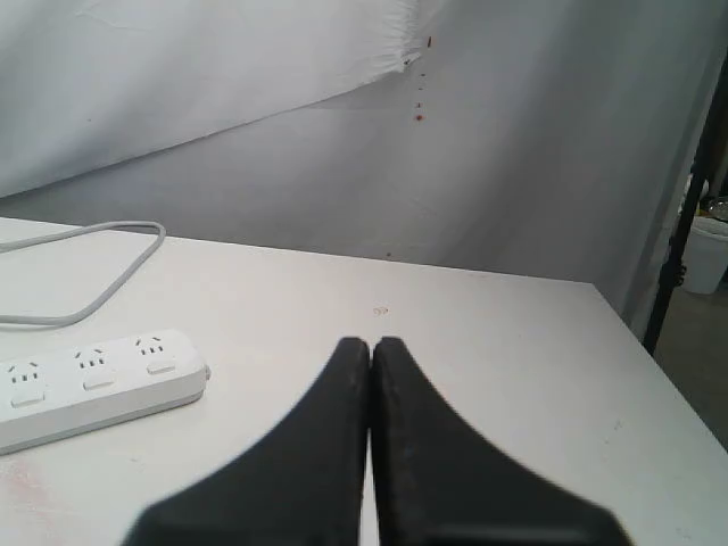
Can you tell if the dark stand seen at <683, 216> is closer to the camera than the spot at <299, 408>?
no
From the camera's point of view, is the spot at <552, 333> more than 30 cm away?
yes
depth of the spot at <309, 178>
Give it in cm. Just the number.
75.4
Please estimate how far the spot at <593, 238> lies from the spot at <309, 178>. Give it in cm. Just the number.
39.4
Please tell me the depth of the spot at <593, 238> as seen from the camera. Give it in cm. Just the number.
76.9
From the camera, how far is the spot at <445, 32> in cm? Just the number.
65.7
Determine whether the spot at <460, 218> is located at a distance greater than 40 cm from the camera.
yes
